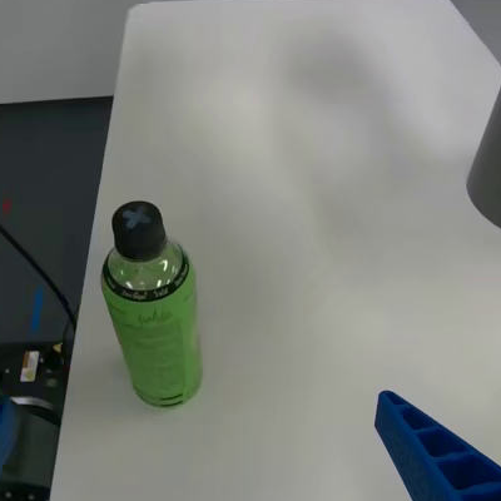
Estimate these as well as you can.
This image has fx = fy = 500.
i wonder if the bottle is wider than 1 inch
Reply YES or NO.
=> YES
Tell me the distance from the viewpoint to the bottle. In inches, please. Roughly is fine.
=> About 12 inches
